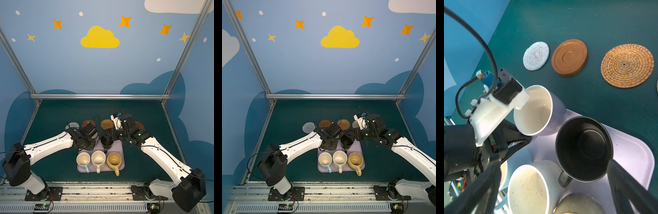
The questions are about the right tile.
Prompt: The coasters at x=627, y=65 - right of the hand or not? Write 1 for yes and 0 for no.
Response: 1

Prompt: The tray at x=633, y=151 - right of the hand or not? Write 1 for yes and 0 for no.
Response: 1

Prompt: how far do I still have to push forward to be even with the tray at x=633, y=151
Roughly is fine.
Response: 10 cm.

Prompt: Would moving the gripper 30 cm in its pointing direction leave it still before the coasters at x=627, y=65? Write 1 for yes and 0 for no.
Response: 0

